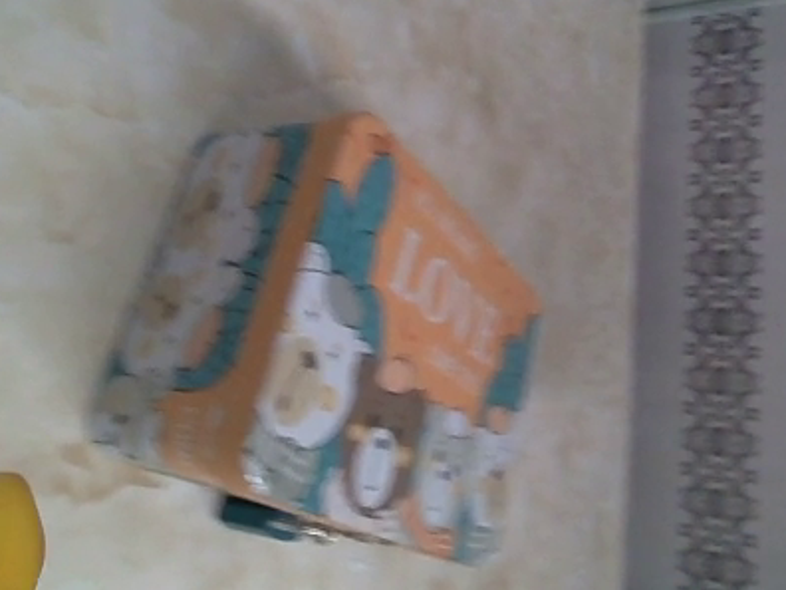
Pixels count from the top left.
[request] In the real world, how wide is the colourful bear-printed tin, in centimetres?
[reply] About 12.7 centimeters, judging by the image.
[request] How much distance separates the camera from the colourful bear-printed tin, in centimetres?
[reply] It's roughly 24.2 centimeters from the lens.
